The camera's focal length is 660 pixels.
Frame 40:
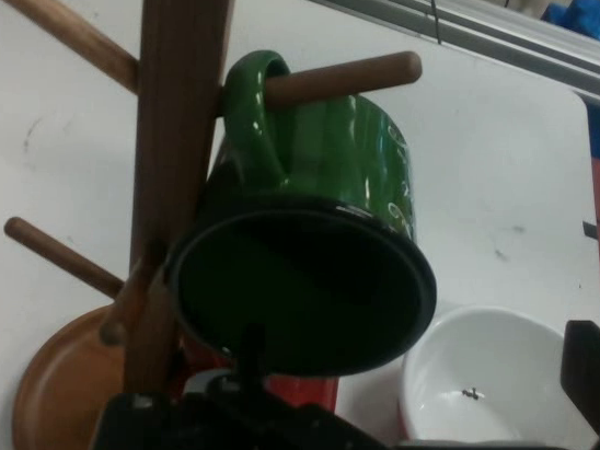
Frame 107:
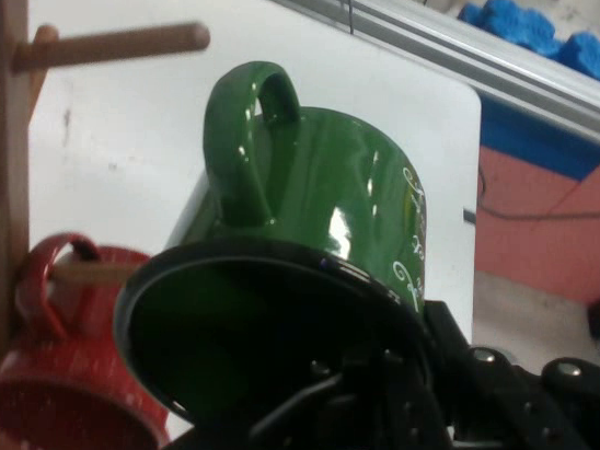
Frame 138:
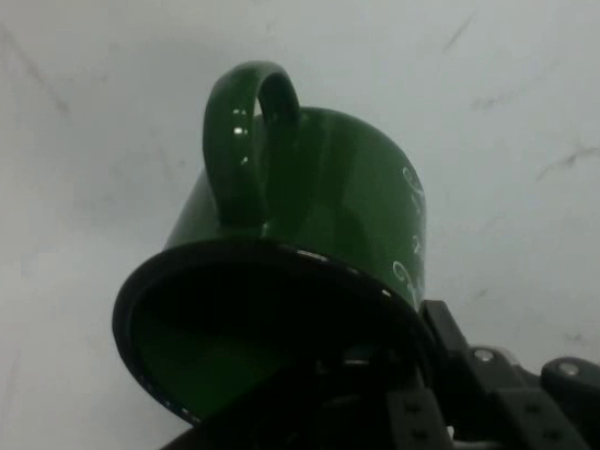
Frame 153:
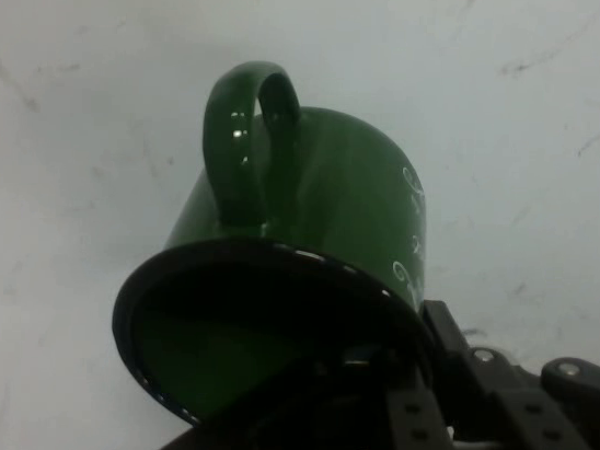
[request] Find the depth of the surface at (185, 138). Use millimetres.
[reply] 309
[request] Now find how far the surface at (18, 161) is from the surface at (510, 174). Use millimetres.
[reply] 231
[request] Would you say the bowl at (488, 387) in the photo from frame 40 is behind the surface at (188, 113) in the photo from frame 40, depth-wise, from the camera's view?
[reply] yes
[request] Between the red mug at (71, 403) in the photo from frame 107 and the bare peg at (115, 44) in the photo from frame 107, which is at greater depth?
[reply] red mug
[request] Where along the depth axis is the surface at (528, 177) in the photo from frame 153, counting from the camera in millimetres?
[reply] 290
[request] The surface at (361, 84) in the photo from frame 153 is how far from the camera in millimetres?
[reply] 293
